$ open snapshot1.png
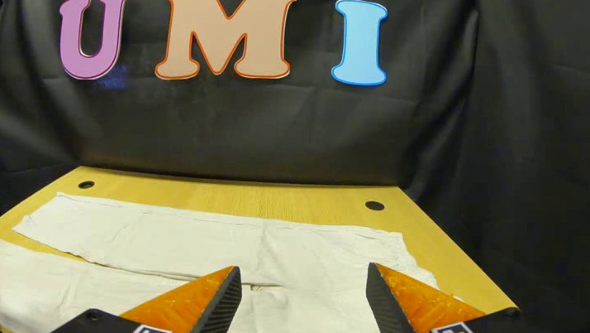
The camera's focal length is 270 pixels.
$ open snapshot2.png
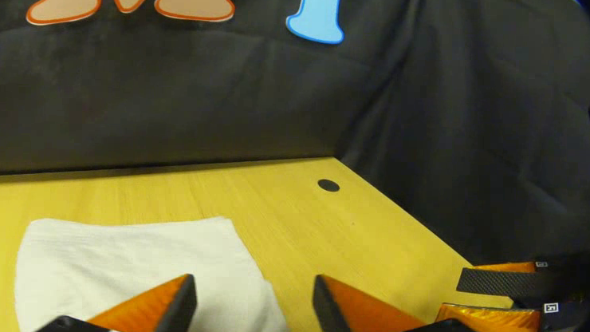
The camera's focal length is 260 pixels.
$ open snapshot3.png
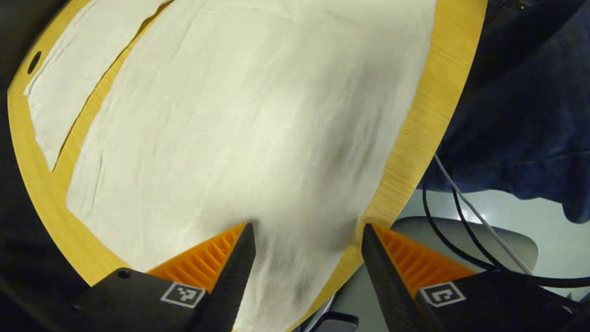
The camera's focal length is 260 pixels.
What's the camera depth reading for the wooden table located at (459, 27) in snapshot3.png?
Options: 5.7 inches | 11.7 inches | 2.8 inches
5.7 inches
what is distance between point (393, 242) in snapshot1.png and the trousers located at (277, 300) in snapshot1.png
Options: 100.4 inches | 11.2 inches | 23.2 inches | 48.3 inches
11.2 inches
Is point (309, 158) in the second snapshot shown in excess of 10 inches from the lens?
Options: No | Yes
Yes
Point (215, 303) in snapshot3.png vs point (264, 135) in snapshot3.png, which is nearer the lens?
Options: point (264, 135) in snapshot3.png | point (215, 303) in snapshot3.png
point (215, 303) in snapshot3.png
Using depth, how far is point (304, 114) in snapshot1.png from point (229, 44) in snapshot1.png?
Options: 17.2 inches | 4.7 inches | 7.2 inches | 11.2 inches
11.2 inches
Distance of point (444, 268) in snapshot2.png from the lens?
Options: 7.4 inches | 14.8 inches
14.8 inches
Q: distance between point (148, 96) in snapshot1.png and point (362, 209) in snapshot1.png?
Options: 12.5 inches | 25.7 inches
25.7 inches
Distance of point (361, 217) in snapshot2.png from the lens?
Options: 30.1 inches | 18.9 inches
18.9 inches
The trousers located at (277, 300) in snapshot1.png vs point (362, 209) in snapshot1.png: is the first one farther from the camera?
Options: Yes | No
No
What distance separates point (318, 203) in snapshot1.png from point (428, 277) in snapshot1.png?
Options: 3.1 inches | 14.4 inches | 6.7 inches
14.4 inches
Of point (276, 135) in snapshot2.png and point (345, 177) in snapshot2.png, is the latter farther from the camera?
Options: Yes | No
Yes
